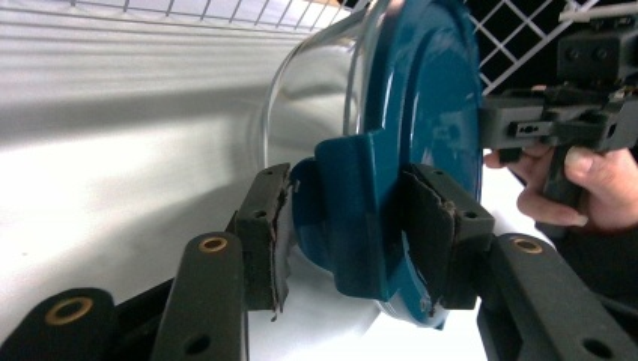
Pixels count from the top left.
Q: Say the depth of the point at (571, 250). (Unit: cm) Use a full sentence.
A: Seen from the camera, the point at (571, 250) lies at a depth of 26.7 centimeters.
Q: Of the point at (528, 193) and the point at (497, 315), which one is farther from the camera? Use a full sentence.
A: In terms of distance to the camera, between the point at (497, 315) and the point at (528, 193) the larger belongs to the point at (528, 193).
Q: How far off is the point at (26, 203) from whoever took this picture? (Unit: cm) Use a full sentence.
A: The camera's distance to the point at (26, 203) comes out to 10.6 centimeters.
